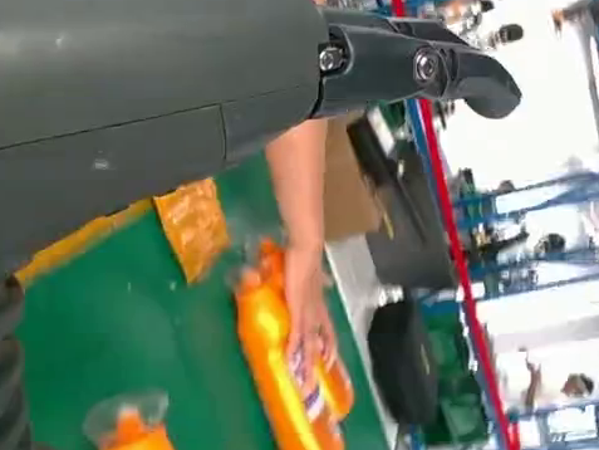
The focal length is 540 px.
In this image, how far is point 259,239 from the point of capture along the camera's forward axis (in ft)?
2.738

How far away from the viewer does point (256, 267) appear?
2.525 ft

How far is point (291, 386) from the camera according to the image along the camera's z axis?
0.700 metres

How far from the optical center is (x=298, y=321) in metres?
0.710

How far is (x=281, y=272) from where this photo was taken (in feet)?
2.440

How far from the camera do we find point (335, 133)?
100.2 centimetres
